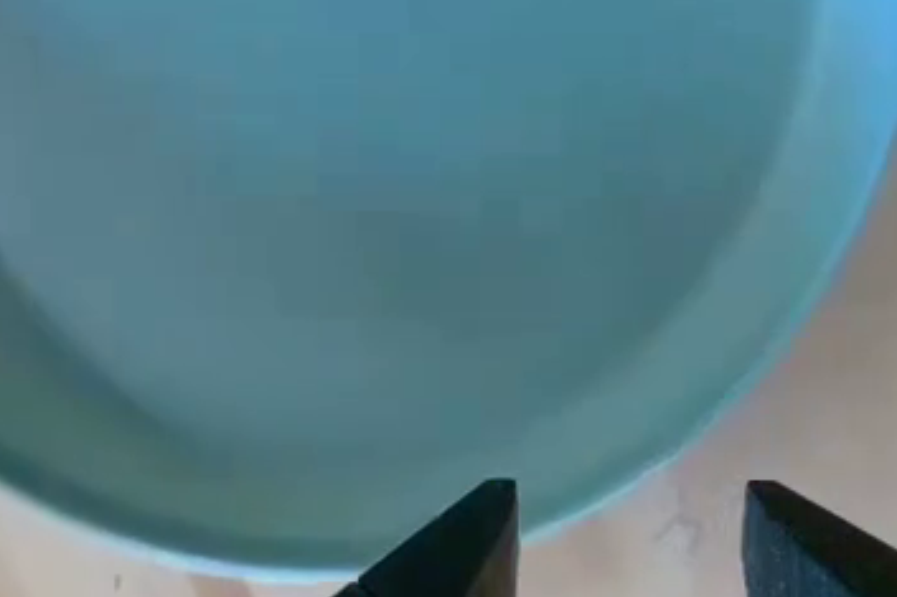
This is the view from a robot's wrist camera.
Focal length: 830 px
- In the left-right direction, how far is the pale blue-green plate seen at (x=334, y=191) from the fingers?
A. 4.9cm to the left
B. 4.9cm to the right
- A. 4.9cm to the left
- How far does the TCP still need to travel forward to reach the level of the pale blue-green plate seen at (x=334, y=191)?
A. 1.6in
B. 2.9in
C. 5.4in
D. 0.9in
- A. 1.6in
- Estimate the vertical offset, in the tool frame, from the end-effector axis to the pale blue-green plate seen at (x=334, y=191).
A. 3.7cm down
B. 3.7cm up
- B. 3.7cm up
